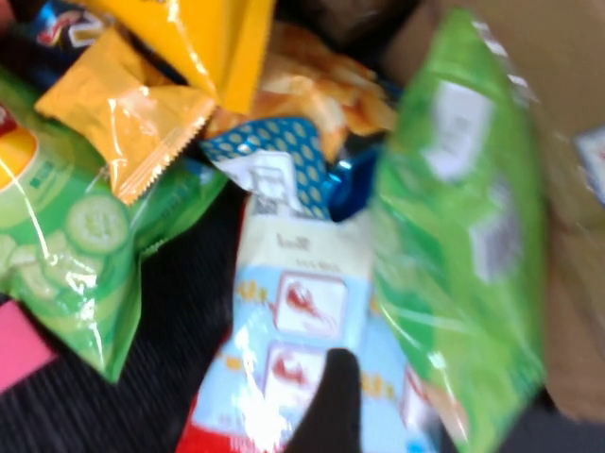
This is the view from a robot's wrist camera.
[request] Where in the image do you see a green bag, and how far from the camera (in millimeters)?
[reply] (455, 236), 247 millimetres
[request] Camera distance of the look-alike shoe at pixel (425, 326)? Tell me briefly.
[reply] I can't tell, because I don't see any look-alike shoe.
